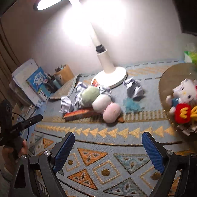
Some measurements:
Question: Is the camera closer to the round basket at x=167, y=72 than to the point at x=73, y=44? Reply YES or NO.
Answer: YES.

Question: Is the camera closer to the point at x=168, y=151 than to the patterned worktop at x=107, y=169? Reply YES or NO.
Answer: YES.

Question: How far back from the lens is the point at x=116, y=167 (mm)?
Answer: 147

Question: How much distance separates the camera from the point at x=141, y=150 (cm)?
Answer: 15.2

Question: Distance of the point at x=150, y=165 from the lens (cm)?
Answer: 12.0

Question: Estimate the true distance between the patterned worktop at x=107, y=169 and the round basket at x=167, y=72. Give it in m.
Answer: 0.265

